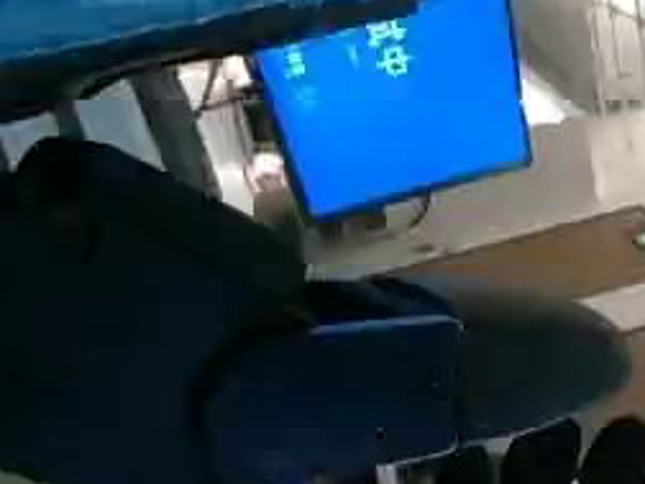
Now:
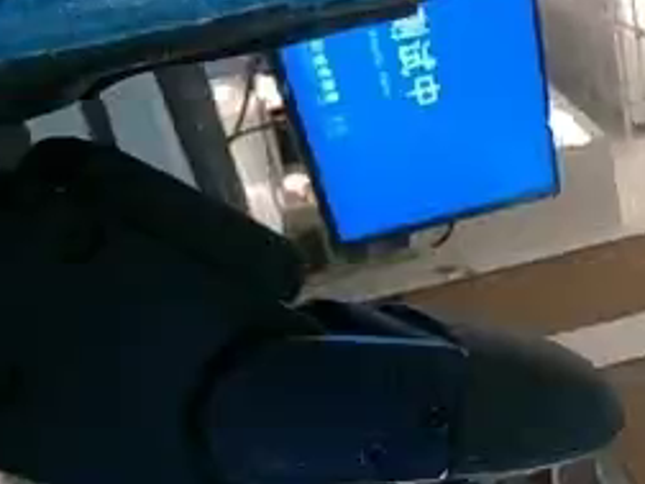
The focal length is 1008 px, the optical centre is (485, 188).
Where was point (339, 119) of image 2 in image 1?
[307, 92]
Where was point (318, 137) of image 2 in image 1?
[288, 113]
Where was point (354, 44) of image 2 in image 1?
hidden
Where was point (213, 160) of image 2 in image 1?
[180, 138]
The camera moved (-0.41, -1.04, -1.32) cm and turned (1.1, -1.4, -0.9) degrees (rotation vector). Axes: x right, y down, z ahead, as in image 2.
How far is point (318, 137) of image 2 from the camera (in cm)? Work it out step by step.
In image 1: (288, 113)
Lens distortion: small
Without the rotation = (288, 113) rotated by (-1.1, 1.4, 0.9) degrees = (315, 130)
Parallax in y = 130 − 137 = -7 px, too small to triangulate
Estimated depth ≈ 137.3 cm
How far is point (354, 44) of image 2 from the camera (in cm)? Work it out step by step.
In image 1: hidden, so can't triangulate
Estimated depth ≈ 131.0 cm
